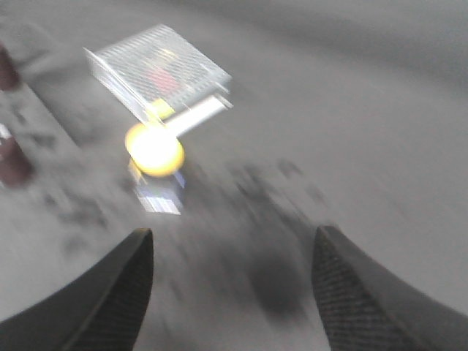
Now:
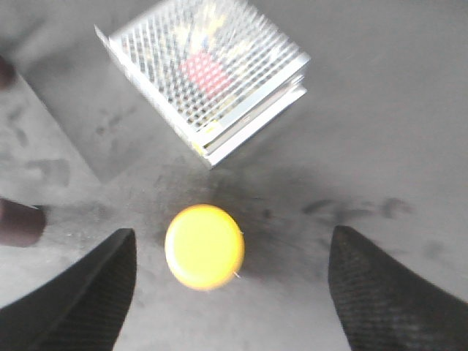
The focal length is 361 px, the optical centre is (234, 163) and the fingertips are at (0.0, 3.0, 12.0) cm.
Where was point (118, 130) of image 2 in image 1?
[95, 117]
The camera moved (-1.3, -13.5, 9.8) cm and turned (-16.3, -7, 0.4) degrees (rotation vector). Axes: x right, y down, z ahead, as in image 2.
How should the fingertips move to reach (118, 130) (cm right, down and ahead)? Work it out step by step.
Same point in image 1: (95, 117)
Lens distortion: small
With the camera's turn undone = (95, 117) rotated by (16.3, 7, -0.4) degrees = (134, 11)
Disparity in y = 11 - 130 = -119 px
Pixels from centre = 11 - 163 = -152 px
Depth = (focal length * move down - pixels from centre * move ahead) / disparity = (361 * (-13.5) - (-152) * 9.8) / (-119) = (-4873.5 - (-1489.6)) / (-119) = -3383.9 / (-119) = 28.4 cm
Right of the camera = (x - centre x) * depth / focal length = (118 - 234) * 28.4 / 361 = -9.1 cm
Down from the camera = (y - centre y) * depth / focal length = (130 - 163) * 28.4 / 361 = -2.6 cm
From the fingertips = (right, down, depth) - fingertips = (-9.1, -2.6, 28.4) - (0.0, 3.0, 12.0) = (-9.1, -5.6, 16.4) cm
Would closing now pinch that exact spot? no
